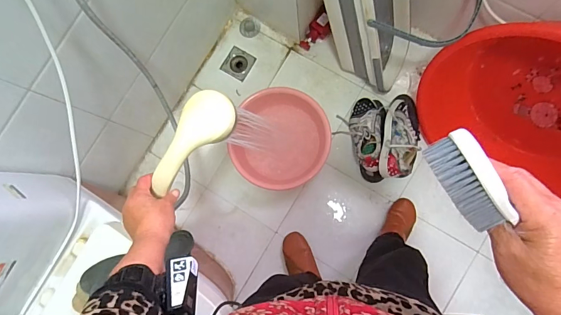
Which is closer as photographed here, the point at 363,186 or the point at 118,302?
the point at 118,302

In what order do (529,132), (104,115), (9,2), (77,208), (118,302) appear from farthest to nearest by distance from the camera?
1. (529,132)
2. (104,115)
3. (77,208)
4. (9,2)
5. (118,302)

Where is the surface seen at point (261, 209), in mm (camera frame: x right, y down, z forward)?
(-66, 187, 1282)

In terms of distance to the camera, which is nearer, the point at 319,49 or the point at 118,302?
the point at 118,302

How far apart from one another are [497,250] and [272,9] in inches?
45.53

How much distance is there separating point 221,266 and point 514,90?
1.098m

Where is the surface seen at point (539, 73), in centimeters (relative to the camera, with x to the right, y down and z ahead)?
(72.6, -23.7, 101.2)

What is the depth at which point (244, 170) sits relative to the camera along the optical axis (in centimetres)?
126.1

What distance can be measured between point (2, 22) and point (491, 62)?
122.5cm

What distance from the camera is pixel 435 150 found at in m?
0.253

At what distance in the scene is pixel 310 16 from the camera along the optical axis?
1274 mm

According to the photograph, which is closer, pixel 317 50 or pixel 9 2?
pixel 9 2

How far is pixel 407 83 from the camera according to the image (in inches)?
51.64

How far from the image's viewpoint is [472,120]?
1250 millimetres

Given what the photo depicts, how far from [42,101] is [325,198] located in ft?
2.898

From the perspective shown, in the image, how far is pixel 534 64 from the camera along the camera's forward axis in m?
1.011

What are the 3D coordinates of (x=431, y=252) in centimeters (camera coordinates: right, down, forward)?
(50.0, 31.5, 119.1)

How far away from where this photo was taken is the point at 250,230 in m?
1.279

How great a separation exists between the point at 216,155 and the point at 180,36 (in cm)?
42.4

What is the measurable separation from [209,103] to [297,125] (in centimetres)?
77.7

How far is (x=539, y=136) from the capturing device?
44.69 inches

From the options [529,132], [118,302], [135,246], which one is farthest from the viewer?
[529,132]

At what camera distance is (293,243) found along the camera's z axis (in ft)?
4.043
